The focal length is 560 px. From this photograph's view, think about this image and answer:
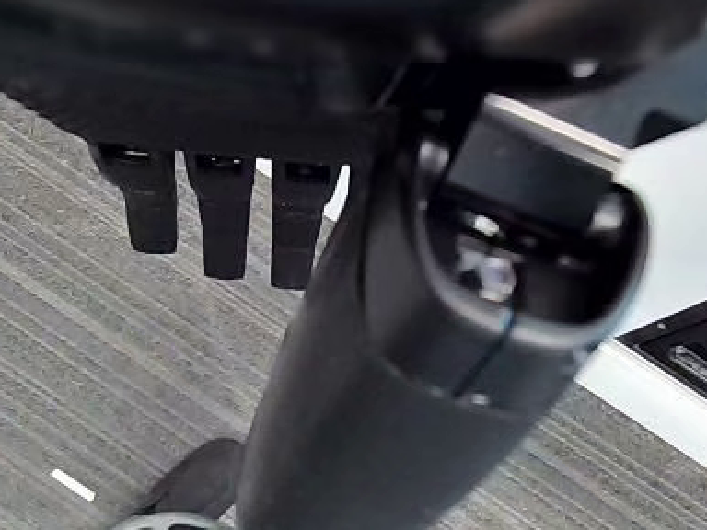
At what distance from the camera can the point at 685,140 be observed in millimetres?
381

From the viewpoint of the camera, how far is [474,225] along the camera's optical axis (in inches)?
2.06

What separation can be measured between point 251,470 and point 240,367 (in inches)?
20.87

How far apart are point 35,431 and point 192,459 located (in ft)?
0.521

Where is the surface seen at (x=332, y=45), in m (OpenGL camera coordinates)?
(-0.002, 0.018, -0.048)

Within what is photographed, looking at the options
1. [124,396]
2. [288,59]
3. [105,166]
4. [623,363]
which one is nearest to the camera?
[288,59]

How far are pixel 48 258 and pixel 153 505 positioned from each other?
0.940 feet

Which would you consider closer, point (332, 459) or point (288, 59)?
point (288, 59)

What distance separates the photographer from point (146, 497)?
545 mm

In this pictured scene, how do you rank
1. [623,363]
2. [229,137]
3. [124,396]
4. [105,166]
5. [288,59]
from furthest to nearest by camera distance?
[623,363]
[124,396]
[105,166]
[229,137]
[288,59]

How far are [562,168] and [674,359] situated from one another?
2.087 feet

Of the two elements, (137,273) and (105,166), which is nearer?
(105,166)

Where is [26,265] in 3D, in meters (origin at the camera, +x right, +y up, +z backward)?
(-0.353, -0.001, -0.583)

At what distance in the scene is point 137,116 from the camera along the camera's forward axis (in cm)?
6.4

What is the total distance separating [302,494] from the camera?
3.18 inches

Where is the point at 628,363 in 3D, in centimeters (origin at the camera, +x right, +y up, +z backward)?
(31.0, -11.2, -64.5)

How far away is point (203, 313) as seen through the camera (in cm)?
61.6

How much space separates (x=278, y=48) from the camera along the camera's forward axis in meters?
0.048

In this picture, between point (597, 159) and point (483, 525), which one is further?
point (483, 525)

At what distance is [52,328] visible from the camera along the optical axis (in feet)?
1.875

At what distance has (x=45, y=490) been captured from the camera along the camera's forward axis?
1.726 ft

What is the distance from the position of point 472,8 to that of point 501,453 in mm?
45

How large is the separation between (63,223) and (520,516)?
0.594 meters
